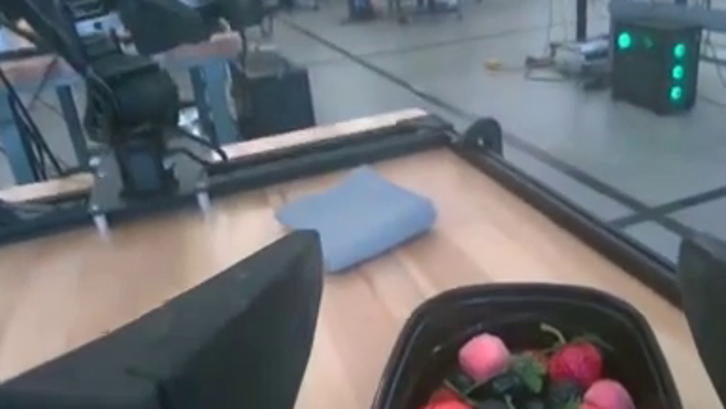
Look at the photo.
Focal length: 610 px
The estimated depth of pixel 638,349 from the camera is 0.35 meters.
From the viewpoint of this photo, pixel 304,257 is 0.10 meters away.
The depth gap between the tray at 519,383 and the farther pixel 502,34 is 4.49 meters.
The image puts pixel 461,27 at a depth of 5.02 meters.
